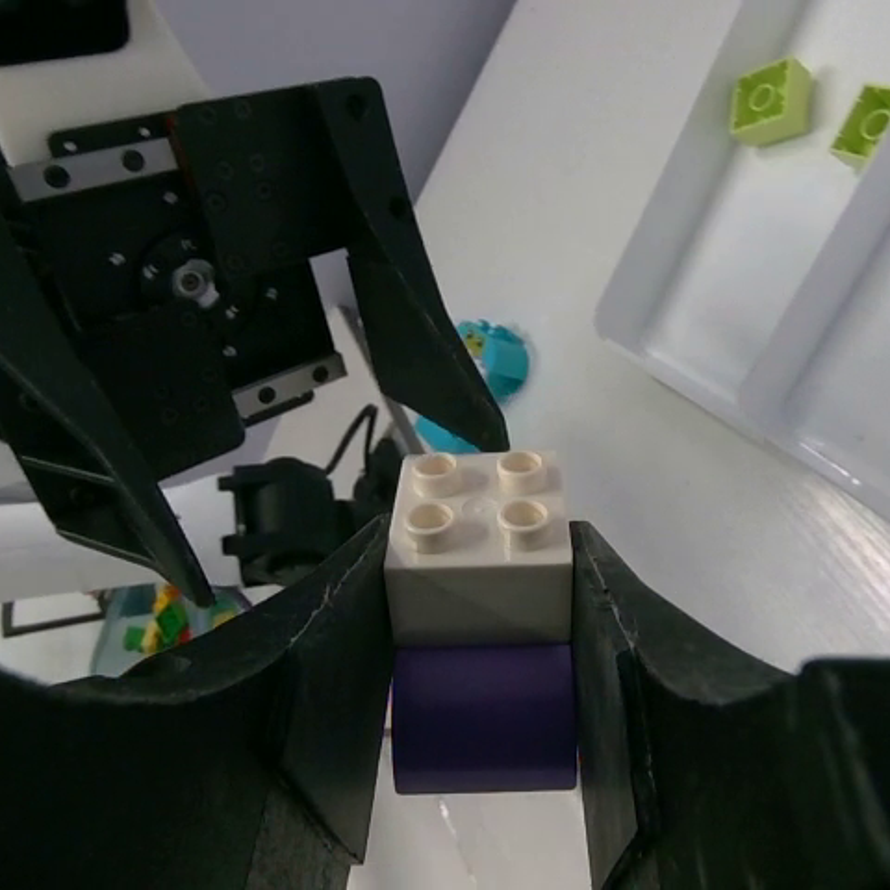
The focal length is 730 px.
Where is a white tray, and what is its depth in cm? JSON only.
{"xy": [857, 319], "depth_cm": 33.2}
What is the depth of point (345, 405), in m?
0.721
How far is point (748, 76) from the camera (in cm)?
37.2
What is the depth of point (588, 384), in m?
0.468
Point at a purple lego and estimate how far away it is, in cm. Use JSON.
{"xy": [483, 712], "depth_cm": 12.1}
